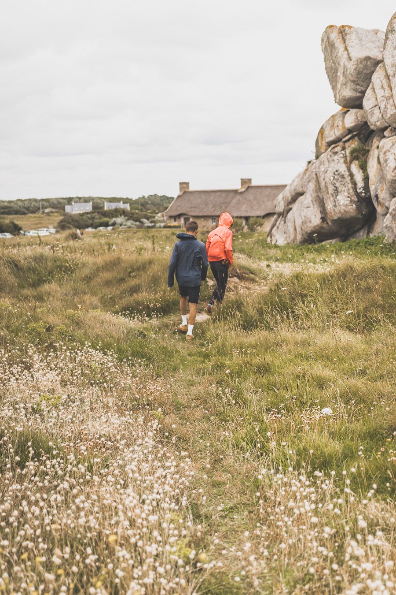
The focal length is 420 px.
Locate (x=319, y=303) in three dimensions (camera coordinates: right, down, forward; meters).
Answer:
(2.38, 0.13, 8.29)

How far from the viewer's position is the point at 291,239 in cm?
2009

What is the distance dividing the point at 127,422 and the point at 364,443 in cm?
247

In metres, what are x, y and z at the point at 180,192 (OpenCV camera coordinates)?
(-2.34, -14.04, 56.72)

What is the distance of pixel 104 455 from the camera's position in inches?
153

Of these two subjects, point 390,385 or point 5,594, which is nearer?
point 5,594

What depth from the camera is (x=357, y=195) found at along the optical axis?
16438 millimetres

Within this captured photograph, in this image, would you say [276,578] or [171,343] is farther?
[171,343]

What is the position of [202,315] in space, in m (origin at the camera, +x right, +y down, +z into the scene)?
(0.11, 0.43, 10.12)

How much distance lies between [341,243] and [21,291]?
11858 millimetres

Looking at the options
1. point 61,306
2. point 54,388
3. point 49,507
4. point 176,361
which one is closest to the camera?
point 49,507

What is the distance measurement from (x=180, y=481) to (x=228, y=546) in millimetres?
704

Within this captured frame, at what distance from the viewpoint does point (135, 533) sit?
286cm

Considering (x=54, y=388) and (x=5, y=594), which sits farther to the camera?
(x=54, y=388)

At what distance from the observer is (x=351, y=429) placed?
435 cm

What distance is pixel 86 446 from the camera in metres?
4.05

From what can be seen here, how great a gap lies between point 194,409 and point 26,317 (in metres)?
4.84

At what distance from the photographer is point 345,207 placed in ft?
54.9

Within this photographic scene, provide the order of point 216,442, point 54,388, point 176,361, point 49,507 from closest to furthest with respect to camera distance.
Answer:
point 49,507 → point 216,442 → point 54,388 → point 176,361

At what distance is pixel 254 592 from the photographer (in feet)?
8.77

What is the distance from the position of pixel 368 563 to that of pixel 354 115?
18049 mm

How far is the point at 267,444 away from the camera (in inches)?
168

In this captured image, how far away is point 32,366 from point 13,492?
3.29 m
